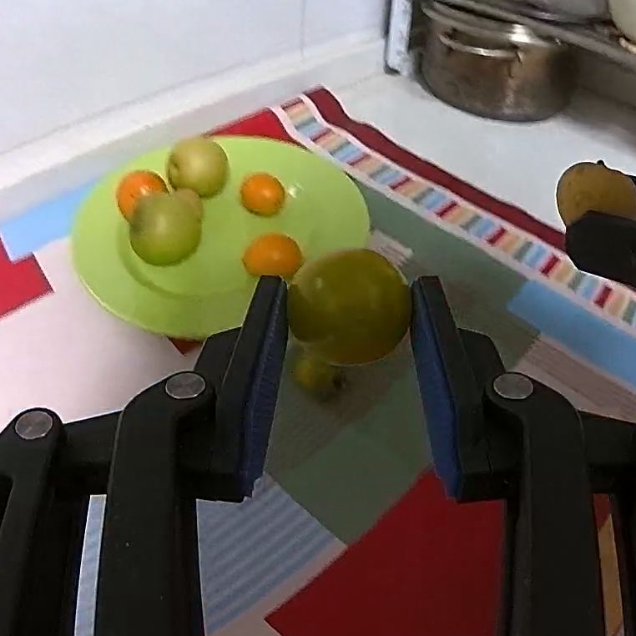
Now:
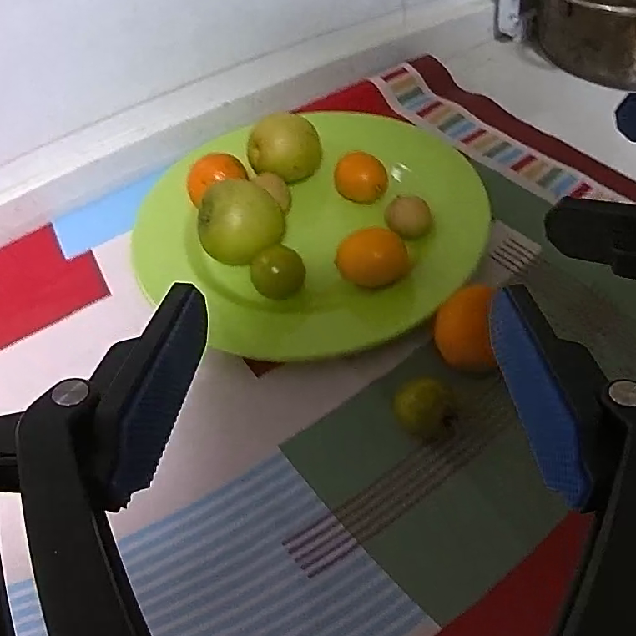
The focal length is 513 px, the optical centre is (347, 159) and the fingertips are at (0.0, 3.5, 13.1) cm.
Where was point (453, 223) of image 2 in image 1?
[338, 231]
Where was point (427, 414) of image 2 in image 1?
[322, 378]
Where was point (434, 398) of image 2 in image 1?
[326, 366]
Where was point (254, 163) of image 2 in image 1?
[173, 180]
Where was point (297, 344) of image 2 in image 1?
[213, 326]
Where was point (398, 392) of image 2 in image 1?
[297, 362]
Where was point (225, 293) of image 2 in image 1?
[152, 287]
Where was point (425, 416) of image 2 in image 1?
[320, 380]
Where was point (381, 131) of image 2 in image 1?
[281, 154]
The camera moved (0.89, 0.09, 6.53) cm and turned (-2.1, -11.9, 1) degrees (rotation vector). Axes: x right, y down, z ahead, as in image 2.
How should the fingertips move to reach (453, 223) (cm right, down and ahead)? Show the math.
Match in image 1: (338, 231)
Lens distortion: too large to triangulate
Depth ≈ 29.9 cm
Right of the camera = (x − centre x) × depth ÷ focal length = (453 − 347) × 29.9 ÷ 513 = 6.2 cm
Down from the camera = (y − centre y) × depth ÷ focal length = (223 − 159) × 29.9 ÷ 513 = 3.7 cm
From the fingertips = (right, down, depth) − fingertips = (6.2, 3.7, 29.9) − (0.0, 3.5, 13.1) = (6.2, 0.2, 16.8) cm
Between the fingers? no
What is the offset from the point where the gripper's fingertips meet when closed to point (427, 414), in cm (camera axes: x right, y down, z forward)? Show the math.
Match in image 1: (322, 378)
Lens distortion: too large to triangulate
Depth ≈ 19.2 cm
Right of the camera ≈ 3.3 cm
Down from the camera ≈ 10.6 cm
From the fingertips = (right, down, depth) − fingertips = (3.3, 10.6, 19.2) − (0.0, 3.5, 13.1) = (3.3, 7.1, 6.1) cm
Between the fingers? no
